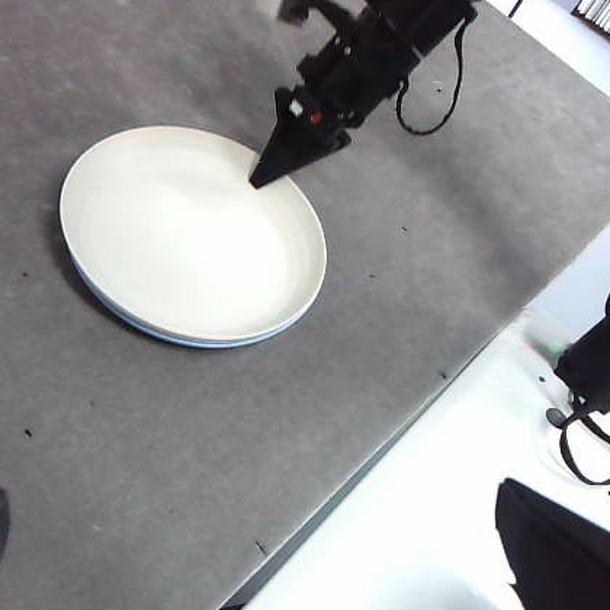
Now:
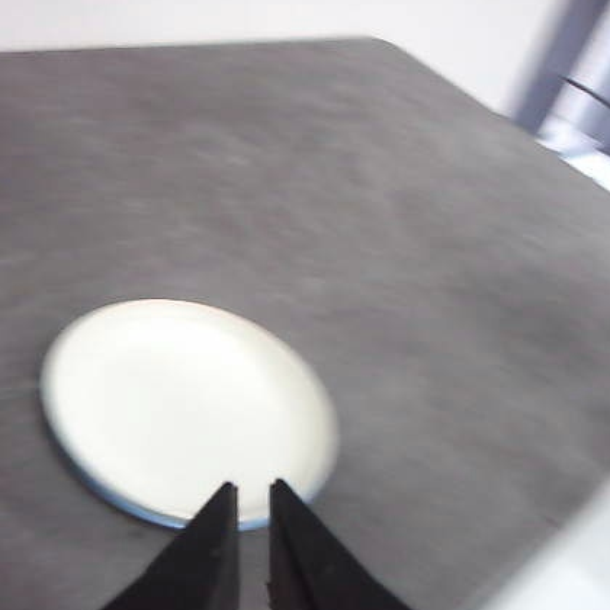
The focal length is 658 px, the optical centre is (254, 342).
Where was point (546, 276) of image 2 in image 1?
[451, 123]
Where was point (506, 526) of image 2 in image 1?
[404, 382]
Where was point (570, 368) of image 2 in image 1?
[469, 220]
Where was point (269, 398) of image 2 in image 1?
[167, 274]
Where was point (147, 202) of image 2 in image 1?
[14, 52]
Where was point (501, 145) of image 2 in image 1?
out of view
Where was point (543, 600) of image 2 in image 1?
[436, 448]
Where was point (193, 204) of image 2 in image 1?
[69, 52]
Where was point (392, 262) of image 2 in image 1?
hidden
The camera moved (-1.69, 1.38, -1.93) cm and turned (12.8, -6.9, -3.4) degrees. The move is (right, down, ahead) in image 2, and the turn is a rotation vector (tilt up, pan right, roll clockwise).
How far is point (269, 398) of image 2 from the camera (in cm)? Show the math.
Match in image 1: (167, 274)
Lens distortion: small
Without the rotation = (167, 274) rotated by (-12.8, 6.9, 3.4) degrees = (247, 419)
Parallax in x = 247 - 269 = -22 px
Pixels from centre = 247 - 254 = -7 px
Depth = (focal length * move right - pixels from centre * move ahead) / parallax = (658 * (-1.69) - (-7) * (-1.93)) / (-22) = (-1112.02 - 13.51) / (-22) = -1125.53 / (-22) = 51.2 cm
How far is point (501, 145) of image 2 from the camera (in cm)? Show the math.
Match in image 1: out of view, so can't triangulate
Depth ~ 101.2 cm
